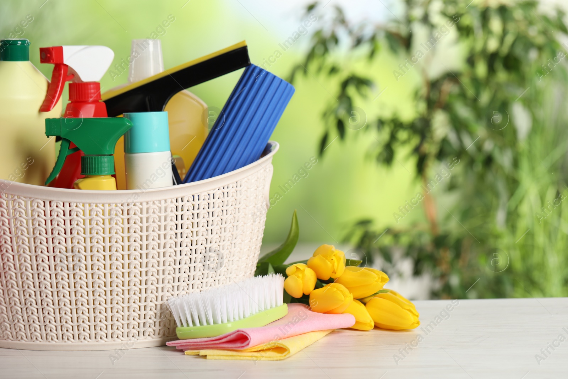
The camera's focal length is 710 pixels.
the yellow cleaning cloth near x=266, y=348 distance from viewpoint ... 0.820 meters
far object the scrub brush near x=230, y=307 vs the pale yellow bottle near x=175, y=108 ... the pale yellow bottle
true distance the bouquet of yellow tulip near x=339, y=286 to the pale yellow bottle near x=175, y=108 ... 0.339 meters
